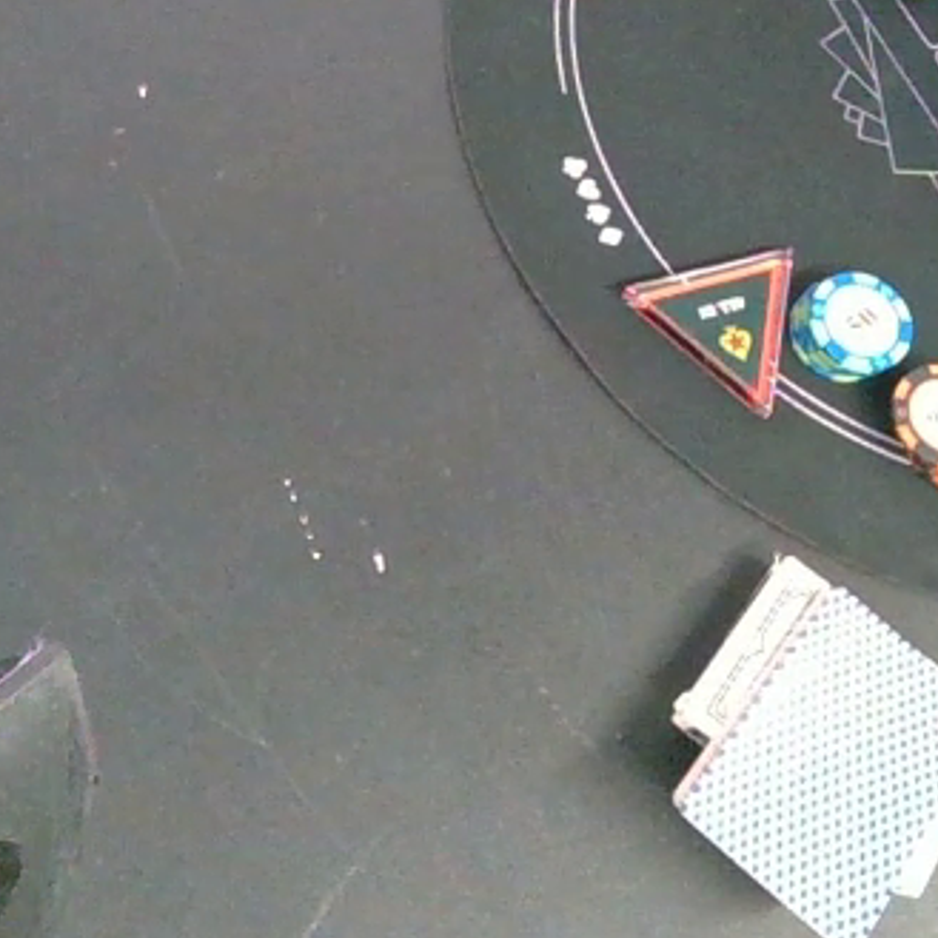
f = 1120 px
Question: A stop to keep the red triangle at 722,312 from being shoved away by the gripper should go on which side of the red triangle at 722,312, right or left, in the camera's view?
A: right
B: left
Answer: A

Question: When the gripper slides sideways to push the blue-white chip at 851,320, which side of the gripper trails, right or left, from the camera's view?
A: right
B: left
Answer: B

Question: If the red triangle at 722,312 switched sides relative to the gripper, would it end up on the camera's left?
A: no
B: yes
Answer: B

